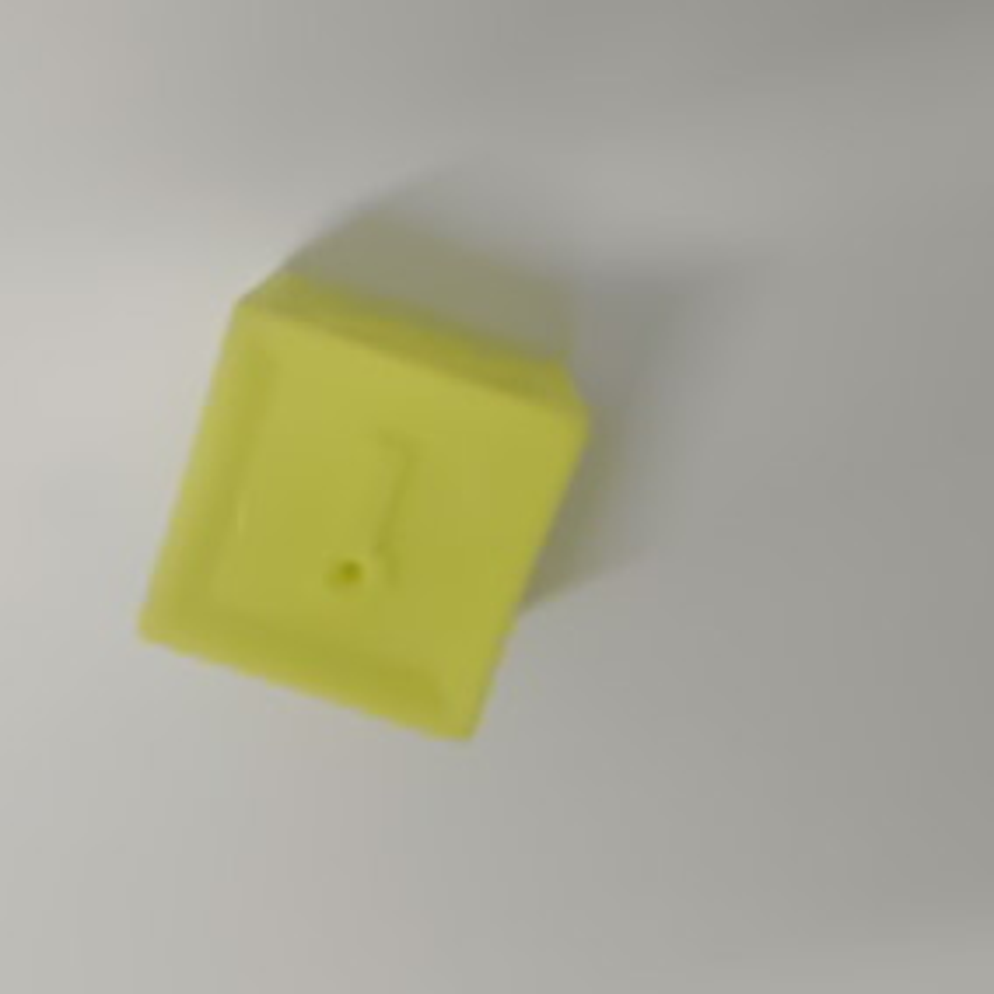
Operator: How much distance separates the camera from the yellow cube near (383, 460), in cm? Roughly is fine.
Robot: 26 cm
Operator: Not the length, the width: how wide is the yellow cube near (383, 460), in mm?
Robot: 52 mm
